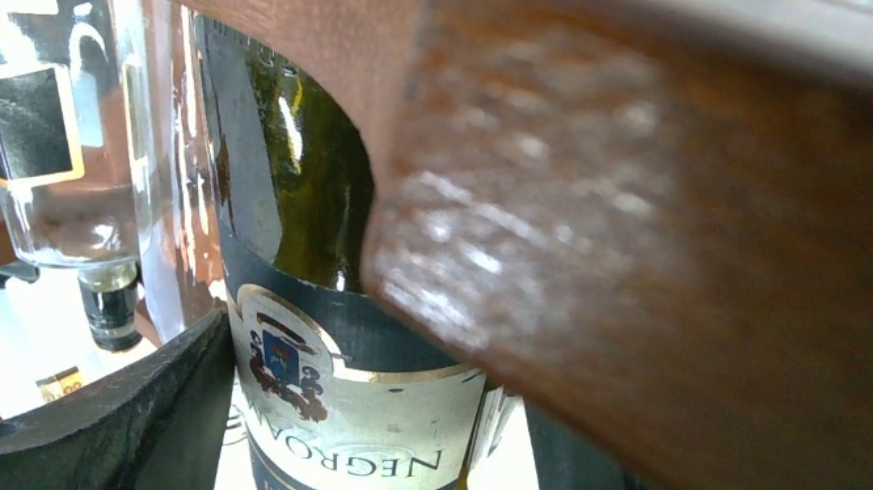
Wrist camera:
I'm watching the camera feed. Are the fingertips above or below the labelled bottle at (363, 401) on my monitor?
Above.
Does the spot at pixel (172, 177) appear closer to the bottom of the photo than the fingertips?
Nope.
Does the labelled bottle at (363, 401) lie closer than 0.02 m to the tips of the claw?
Nope.
